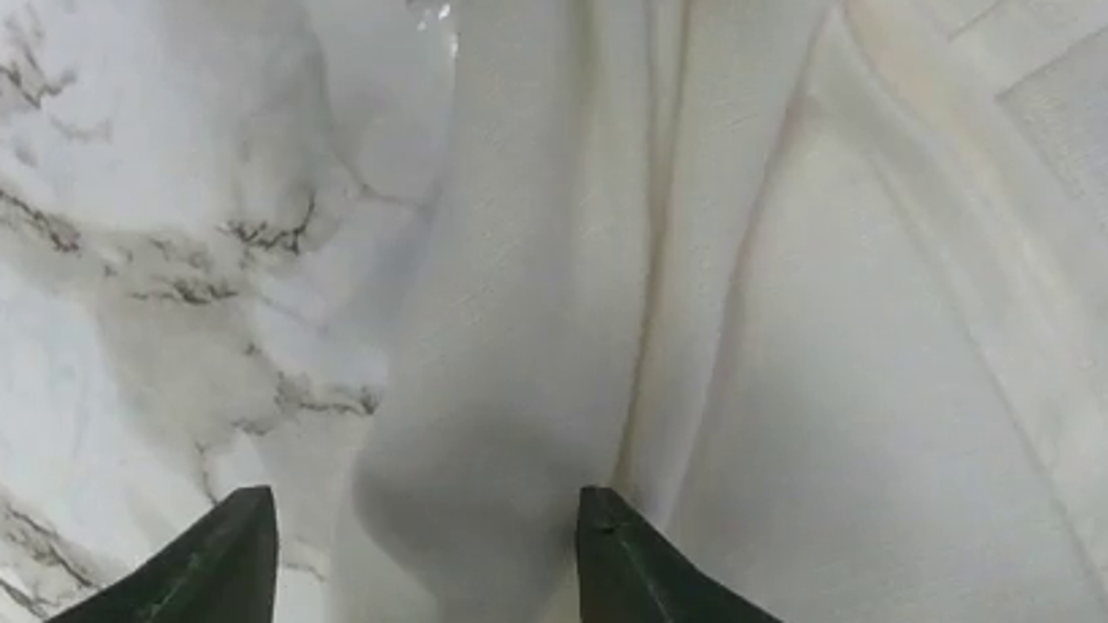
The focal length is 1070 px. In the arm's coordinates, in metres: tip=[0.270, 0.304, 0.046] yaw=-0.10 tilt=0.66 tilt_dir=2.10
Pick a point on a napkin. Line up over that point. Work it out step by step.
Napkin: pixel (488, 532)
Where the gripper would land: (455, 485)
Error right in the image ≈ 0.004 m
Error up in the image ≈ -0.008 m
Image right, in the arm's axes = (cos(yaw), sin(yaw)) = (cos(-0.10), sin(-0.10)) = (0.995, -0.100)
Image up, in the arm's axes = (-sin(yaw), cos(yaw)) = (0.100, 0.995)
Move = error right * image right + error up * image up = 0.004 * (0.995, -0.100) + (-0.008) * (0.100, 0.995) = (0.003, -0.008) m
Target = tip + move = (0.270, 0.304) + (0.003, -0.008) = (0.273, 0.296) m
Length of the move = sqrt(0.003^2 + (-0.008)^2) = 0.009 m
Lined up before moving (within 0.02 m)? 0.009 < 0.02, so yes
